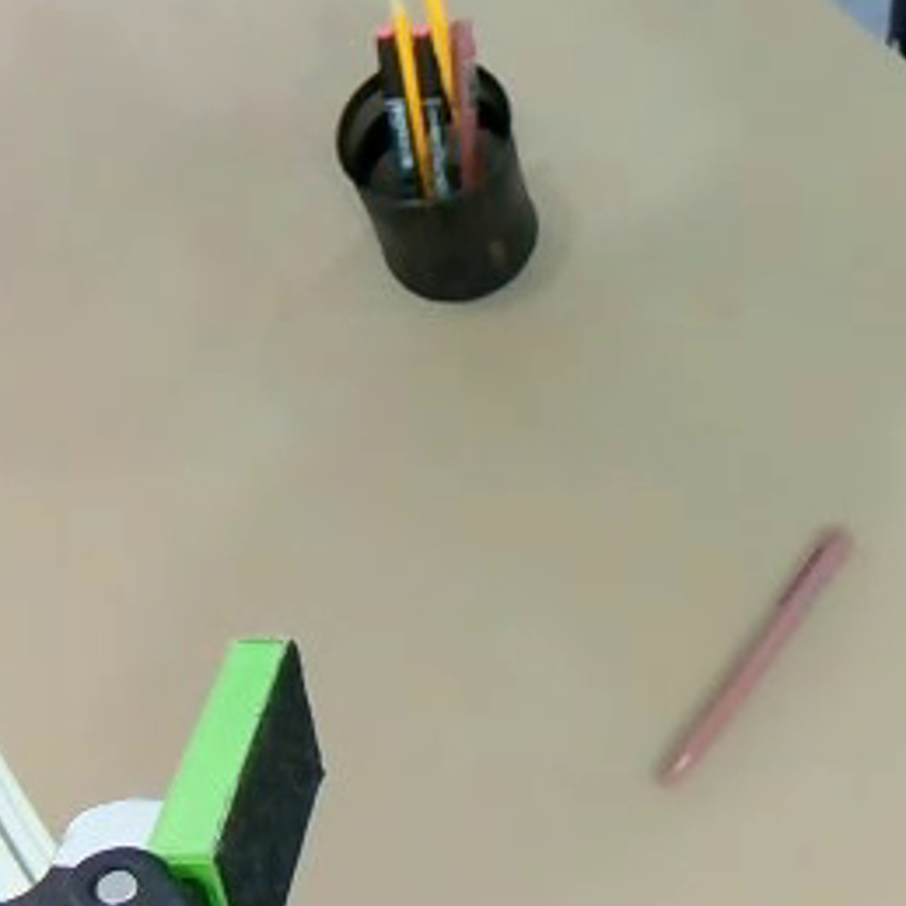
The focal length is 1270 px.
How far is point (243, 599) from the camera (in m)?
0.572
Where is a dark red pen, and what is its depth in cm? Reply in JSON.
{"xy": [757, 652], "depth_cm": 54.4}
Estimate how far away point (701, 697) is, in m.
0.542
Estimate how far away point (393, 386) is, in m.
0.619
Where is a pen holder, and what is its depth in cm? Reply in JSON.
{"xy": [446, 208], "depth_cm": 56.2}
